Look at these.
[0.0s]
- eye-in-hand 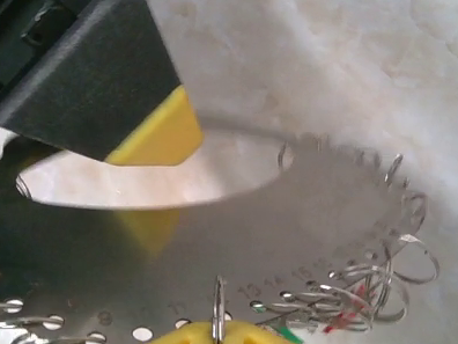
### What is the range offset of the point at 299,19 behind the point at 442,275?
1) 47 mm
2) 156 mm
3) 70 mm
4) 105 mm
3) 70 mm

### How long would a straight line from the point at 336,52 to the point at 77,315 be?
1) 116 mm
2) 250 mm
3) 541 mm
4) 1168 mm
2) 250 mm

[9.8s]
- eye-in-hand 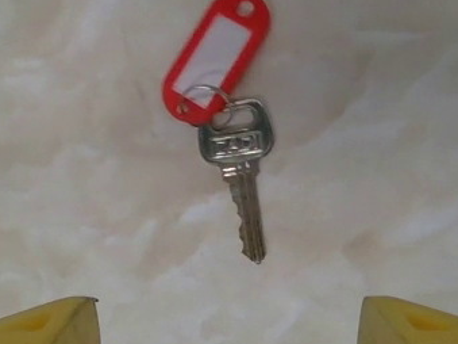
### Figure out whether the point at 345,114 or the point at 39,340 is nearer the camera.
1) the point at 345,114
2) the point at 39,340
2) the point at 39,340

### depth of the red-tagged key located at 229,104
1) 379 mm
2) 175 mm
2) 175 mm

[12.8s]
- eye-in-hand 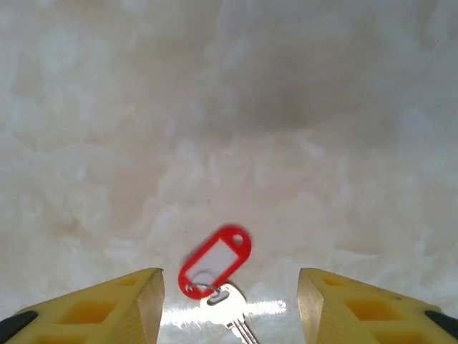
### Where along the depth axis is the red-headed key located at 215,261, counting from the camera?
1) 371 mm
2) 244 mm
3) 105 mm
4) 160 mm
4) 160 mm

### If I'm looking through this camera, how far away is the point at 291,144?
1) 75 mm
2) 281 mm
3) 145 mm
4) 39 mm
3) 145 mm

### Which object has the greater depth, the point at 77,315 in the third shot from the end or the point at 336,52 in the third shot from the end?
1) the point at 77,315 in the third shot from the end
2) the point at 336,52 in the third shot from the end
2) the point at 336,52 in the third shot from the end

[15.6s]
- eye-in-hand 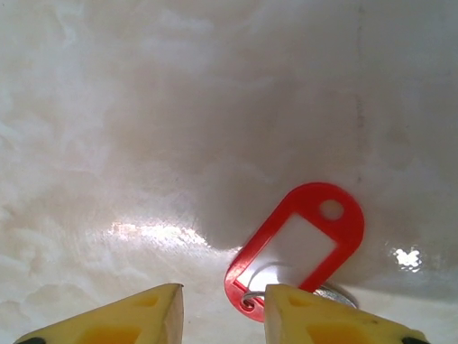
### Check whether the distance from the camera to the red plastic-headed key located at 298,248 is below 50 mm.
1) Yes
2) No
2) No

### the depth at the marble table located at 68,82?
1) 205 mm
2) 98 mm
2) 98 mm

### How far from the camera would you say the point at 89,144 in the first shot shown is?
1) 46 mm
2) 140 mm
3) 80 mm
2) 140 mm

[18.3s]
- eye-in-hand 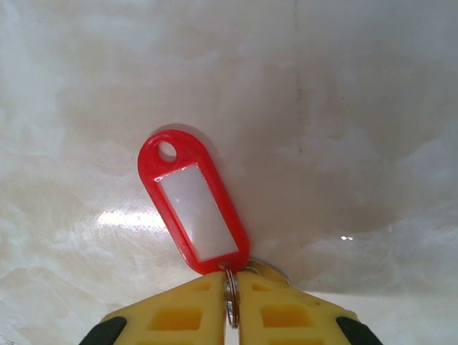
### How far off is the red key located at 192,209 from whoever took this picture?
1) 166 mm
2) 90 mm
2) 90 mm

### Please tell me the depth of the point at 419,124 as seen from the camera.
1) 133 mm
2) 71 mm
2) 71 mm

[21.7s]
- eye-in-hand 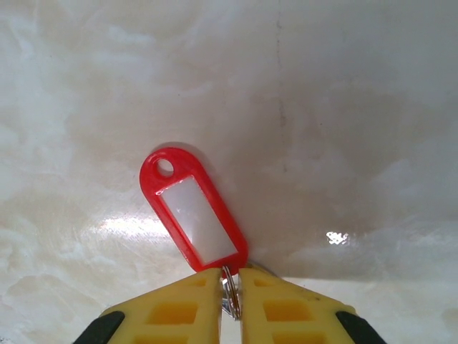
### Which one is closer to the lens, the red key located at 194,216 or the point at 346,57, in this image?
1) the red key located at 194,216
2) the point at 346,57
2) the point at 346,57

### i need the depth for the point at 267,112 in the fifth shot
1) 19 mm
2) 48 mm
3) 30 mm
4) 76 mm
4) 76 mm

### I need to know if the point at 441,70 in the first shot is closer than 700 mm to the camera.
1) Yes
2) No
1) Yes

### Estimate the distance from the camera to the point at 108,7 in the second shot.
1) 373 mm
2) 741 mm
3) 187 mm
3) 187 mm

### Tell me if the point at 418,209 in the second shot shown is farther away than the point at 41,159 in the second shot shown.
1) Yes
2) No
2) No

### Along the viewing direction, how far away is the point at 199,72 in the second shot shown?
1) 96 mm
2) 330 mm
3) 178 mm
3) 178 mm

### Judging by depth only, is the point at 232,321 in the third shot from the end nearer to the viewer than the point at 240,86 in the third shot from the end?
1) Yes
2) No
2) No

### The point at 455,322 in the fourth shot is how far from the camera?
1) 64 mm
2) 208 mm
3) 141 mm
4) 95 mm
4) 95 mm

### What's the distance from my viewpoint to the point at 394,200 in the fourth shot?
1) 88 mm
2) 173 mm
1) 88 mm

